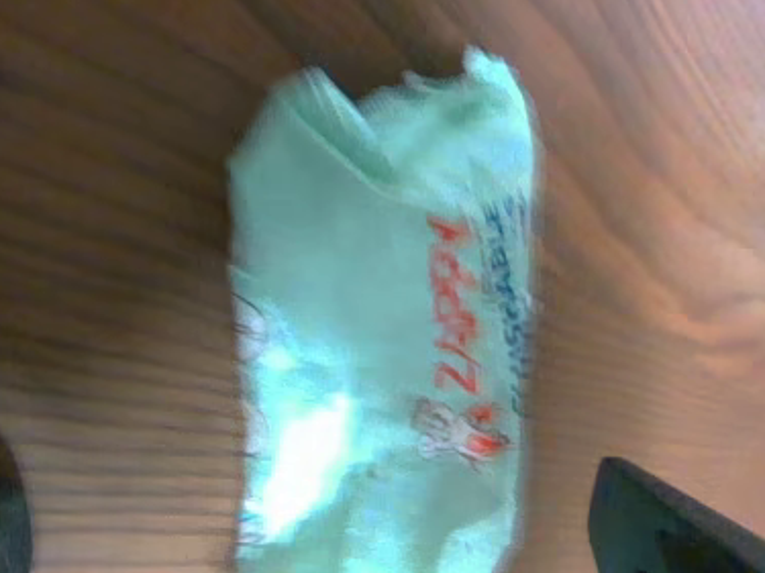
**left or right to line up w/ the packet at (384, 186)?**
Right

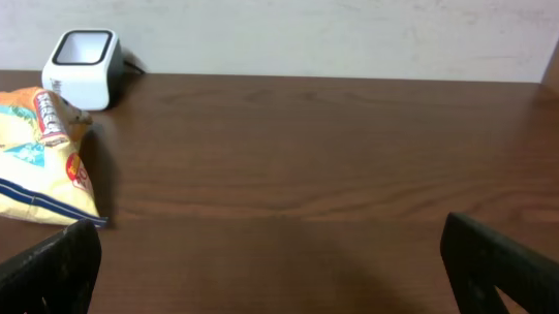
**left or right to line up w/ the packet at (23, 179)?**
Left

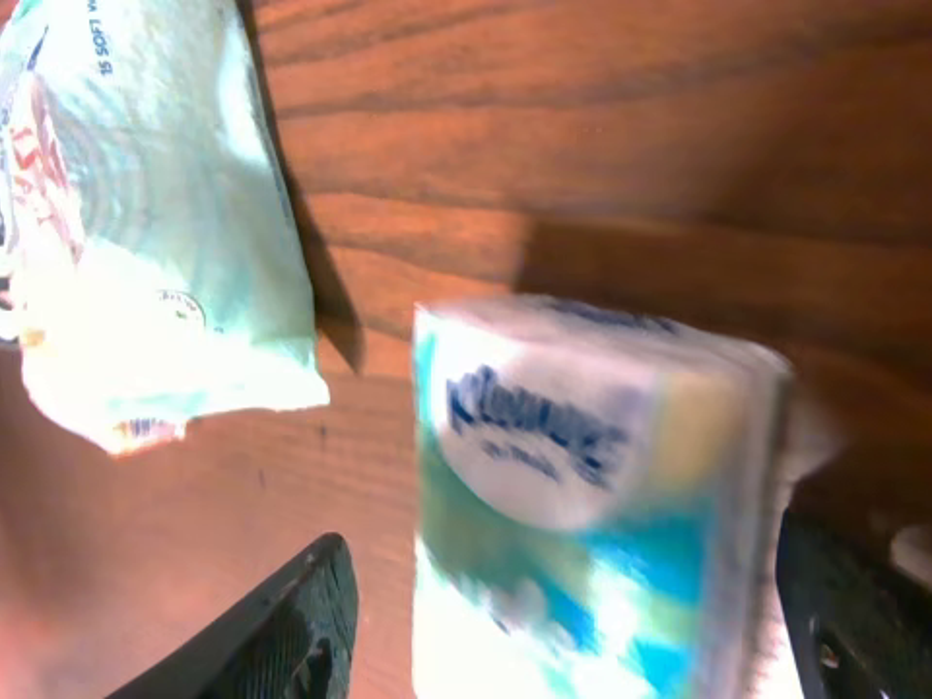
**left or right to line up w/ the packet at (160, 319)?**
Left

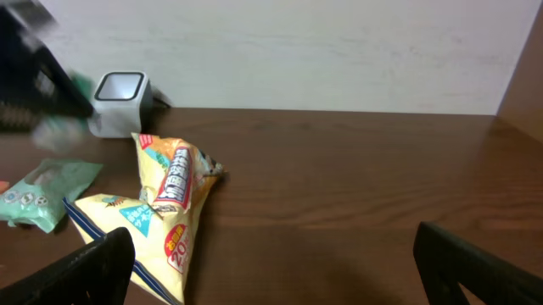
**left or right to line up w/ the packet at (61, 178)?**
Left

